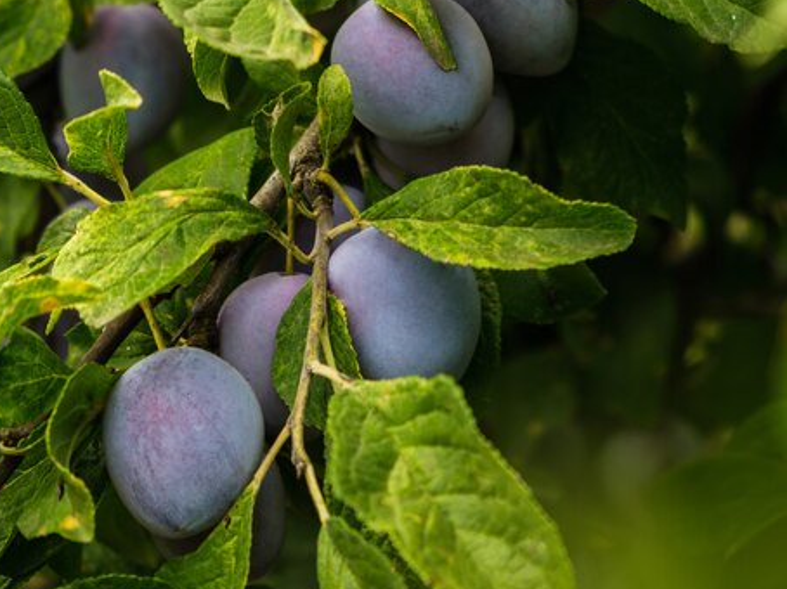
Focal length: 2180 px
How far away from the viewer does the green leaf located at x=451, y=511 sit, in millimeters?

approx. 432 mm

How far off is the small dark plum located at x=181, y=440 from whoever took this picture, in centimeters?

approx. 48.0 cm

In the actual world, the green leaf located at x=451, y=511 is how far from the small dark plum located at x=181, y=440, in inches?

approx. 3.0 in

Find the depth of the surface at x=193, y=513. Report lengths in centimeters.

approx. 48.7 cm

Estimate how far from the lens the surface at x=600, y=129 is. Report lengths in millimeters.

approx. 626 mm

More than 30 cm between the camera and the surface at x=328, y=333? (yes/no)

yes

